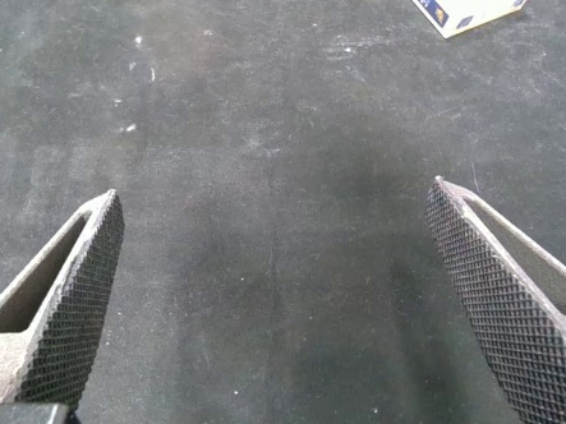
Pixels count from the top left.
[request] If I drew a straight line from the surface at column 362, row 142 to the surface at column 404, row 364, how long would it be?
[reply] 10.9 cm
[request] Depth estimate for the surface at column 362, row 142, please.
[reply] 22.1 cm
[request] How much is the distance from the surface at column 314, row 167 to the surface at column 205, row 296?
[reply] 8.4 cm
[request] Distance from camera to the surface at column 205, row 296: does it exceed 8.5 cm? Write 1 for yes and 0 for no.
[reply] 1
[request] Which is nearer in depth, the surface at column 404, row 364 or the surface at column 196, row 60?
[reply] The surface at column 404, row 364
